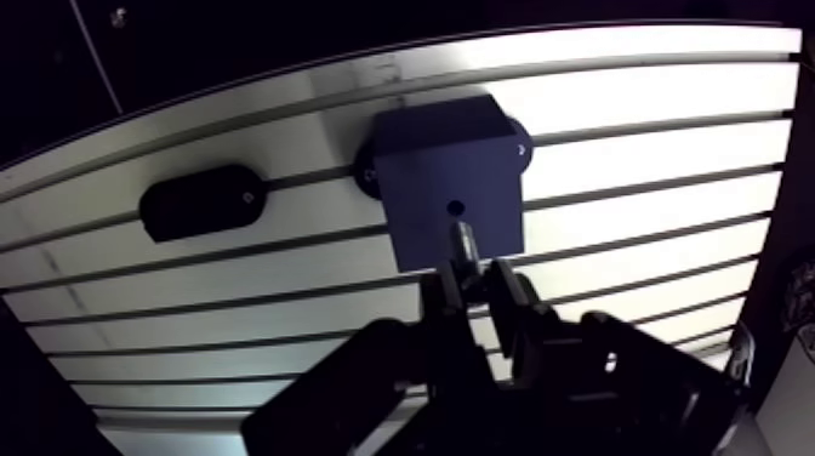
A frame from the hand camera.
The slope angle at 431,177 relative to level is 1 degree.
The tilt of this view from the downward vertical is 33 degrees.
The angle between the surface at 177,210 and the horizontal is 21 degrees.
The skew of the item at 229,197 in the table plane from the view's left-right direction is 9 degrees.
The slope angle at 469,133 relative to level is 88 degrees.
